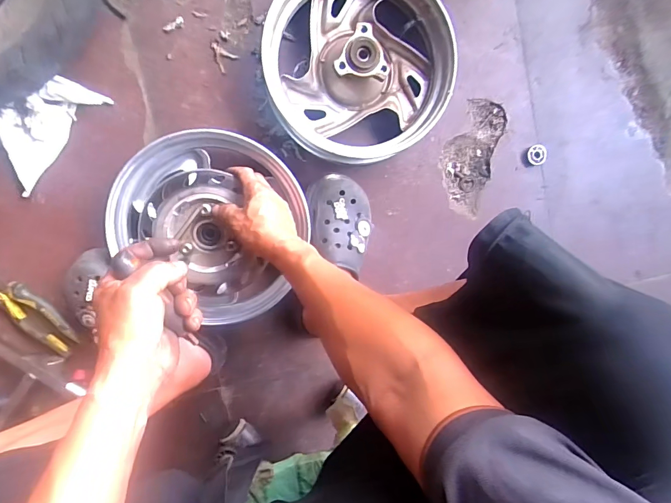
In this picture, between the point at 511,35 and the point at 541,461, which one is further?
the point at 511,35

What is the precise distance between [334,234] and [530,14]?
0.51 metres

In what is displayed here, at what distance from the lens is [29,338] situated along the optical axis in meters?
0.56

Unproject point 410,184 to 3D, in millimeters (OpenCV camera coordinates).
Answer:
(122, -109, 635)

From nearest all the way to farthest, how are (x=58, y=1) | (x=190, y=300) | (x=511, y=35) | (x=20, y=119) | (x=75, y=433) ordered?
(x=75, y=433)
(x=190, y=300)
(x=58, y=1)
(x=20, y=119)
(x=511, y=35)

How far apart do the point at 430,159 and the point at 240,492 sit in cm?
52.7

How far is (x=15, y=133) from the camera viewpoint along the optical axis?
53.7 cm

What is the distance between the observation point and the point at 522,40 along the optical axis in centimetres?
64.9

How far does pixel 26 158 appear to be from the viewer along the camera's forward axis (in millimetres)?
544

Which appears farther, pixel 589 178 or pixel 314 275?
pixel 589 178

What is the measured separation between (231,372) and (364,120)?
0.44 m

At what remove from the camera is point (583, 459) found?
20.8 cm

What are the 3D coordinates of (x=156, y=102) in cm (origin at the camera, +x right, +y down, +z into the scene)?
(-26.3, -21.9, 57.2)

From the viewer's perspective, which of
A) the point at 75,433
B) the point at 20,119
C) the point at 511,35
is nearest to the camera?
the point at 75,433

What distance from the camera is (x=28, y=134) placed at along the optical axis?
1.785 feet

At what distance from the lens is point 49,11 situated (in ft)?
1.51

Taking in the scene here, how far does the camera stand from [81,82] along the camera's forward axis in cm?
55.1

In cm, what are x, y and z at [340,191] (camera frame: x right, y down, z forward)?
(0.7, -8.4, 54.7)

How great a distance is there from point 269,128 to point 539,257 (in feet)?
1.49

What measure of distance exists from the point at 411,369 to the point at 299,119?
16.26 inches

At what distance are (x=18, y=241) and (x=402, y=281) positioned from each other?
1.875ft

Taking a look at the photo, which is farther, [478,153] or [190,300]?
[478,153]

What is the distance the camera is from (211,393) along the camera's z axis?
0.62 m
